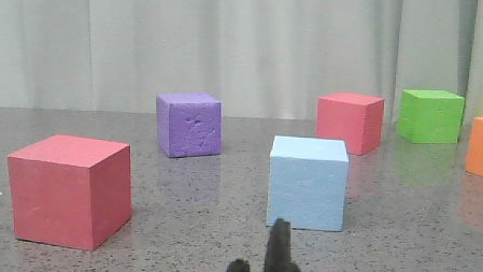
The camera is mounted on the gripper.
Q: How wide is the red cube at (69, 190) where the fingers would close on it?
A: 8.2 centimeters
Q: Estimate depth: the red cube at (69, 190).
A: 34.9 centimeters
